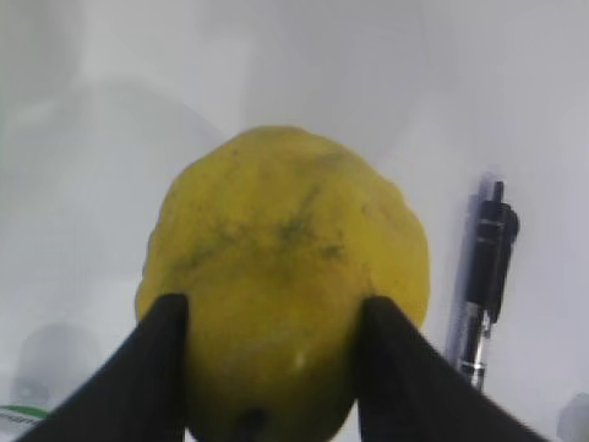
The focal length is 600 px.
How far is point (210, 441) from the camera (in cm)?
9.9
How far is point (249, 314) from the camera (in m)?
0.100
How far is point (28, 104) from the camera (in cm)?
24.5
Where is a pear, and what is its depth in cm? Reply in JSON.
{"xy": [281, 263], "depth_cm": 10.9}
